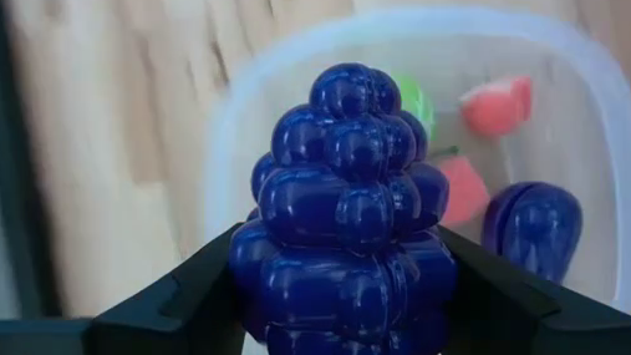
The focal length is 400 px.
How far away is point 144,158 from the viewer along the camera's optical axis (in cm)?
24.2

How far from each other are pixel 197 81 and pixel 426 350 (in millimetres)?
198

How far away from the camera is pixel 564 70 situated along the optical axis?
188mm

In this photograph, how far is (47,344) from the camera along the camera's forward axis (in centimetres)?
3.4

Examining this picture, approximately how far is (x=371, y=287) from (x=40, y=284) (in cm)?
26.8

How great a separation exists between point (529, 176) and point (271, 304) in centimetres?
16.5

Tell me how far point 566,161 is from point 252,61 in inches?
6.49

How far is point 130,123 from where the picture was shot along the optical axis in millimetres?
243

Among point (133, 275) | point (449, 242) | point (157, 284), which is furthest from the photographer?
point (133, 275)

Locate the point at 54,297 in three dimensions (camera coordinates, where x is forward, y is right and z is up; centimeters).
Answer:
(25.9, -17.4, -8.0)

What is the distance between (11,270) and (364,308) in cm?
27.7

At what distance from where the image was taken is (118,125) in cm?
24.4

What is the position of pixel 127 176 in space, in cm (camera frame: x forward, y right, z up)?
(24.5, -11.7, 0.1)

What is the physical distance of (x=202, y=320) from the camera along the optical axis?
0.214ft

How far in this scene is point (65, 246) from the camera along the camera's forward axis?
0.26 metres

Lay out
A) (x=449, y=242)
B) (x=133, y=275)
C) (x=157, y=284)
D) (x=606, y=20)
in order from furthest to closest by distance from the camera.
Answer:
(x=133, y=275) > (x=606, y=20) > (x=449, y=242) > (x=157, y=284)

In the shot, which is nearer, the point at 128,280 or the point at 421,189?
the point at 421,189

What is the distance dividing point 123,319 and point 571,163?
0.653 ft

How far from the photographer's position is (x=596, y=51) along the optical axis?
0.18 metres

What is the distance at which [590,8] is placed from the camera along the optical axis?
7.26 inches

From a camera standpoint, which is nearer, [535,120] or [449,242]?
[449,242]

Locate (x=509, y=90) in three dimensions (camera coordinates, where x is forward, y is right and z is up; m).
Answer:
(0.166, 0.078, 0.035)

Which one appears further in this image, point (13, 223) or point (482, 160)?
point (13, 223)
